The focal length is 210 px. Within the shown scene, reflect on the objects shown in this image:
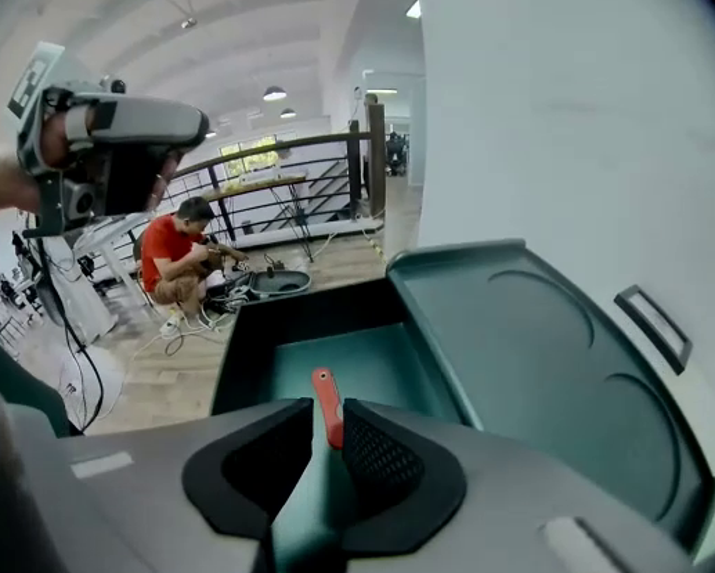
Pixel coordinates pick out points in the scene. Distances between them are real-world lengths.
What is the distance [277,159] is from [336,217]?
90.1 centimetres

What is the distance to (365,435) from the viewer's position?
0.085 meters

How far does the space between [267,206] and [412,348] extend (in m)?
2.512

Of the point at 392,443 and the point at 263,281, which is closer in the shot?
the point at 392,443

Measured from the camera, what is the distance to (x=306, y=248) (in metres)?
2.035

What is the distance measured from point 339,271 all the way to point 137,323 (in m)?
1.904

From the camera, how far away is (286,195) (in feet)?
7.186

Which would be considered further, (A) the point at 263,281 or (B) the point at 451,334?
(A) the point at 263,281

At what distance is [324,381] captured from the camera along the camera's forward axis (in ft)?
0.497

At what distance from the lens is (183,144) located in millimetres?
93

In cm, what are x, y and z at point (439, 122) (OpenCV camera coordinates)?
(35.7, -68.6, 74.2)

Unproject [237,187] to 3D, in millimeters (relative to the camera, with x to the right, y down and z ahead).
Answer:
(-881, -759, 1339)

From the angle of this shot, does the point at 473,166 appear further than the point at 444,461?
Yes

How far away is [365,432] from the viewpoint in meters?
0.085

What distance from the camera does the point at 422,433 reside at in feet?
0.219

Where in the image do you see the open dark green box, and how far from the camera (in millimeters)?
(343, 363), 165 millimeters

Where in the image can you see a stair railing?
(302, 173)

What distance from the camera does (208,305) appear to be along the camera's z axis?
135.6cm

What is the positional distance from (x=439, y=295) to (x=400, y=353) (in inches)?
2.52
